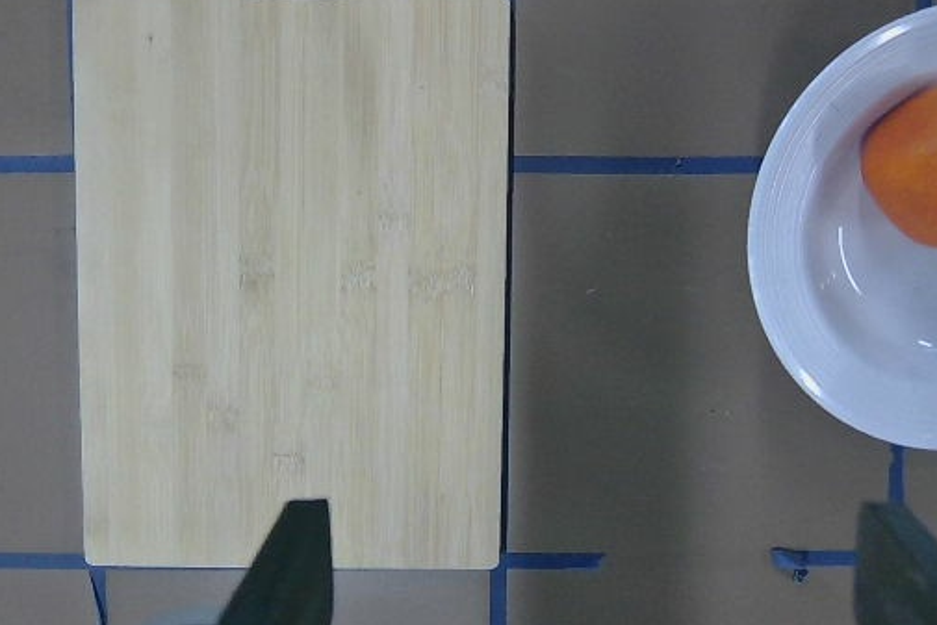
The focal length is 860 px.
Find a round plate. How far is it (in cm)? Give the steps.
Pixel: (932, 347)
Opposite edges: (919, 12), (919, 447)
Apparent span = 447 − 12 = 435 px
True span ≈ 23.7 cm
Distance = focal length × true span ÷ apparent span = 860 × 23.7 ÷ 435 = 46.9 cm
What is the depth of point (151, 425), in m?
0.497
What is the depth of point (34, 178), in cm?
49.5
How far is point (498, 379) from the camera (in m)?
0.500
